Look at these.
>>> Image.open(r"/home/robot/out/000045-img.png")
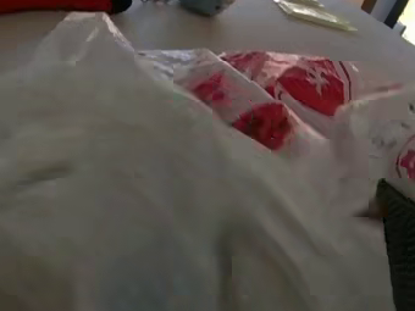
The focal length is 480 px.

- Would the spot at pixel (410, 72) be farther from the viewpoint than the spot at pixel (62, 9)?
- Yes
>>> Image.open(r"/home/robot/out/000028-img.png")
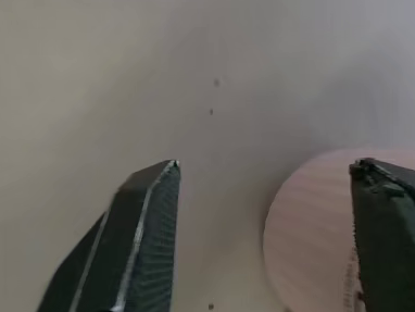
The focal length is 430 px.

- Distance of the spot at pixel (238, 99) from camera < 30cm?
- Yes
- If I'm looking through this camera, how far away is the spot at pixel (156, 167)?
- Roughly 9.6cm.
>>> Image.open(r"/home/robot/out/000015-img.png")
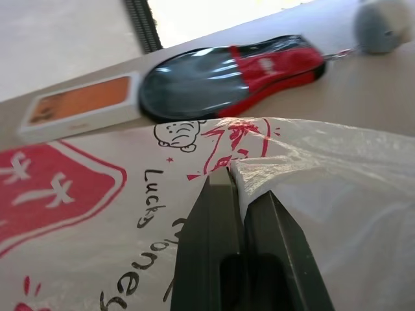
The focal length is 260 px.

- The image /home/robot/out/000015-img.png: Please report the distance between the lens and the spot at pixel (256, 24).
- Roughly 49.2cm from the viewpoint.
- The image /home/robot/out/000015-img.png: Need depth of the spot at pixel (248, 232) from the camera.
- 6.6cm.
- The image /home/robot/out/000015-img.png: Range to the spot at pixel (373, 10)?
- 34.7cm.
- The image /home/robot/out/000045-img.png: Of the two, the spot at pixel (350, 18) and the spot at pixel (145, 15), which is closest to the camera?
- The spot at pixel (145, 15) is in front.
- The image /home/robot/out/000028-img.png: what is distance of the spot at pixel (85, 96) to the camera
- Maybe 16.3cm.
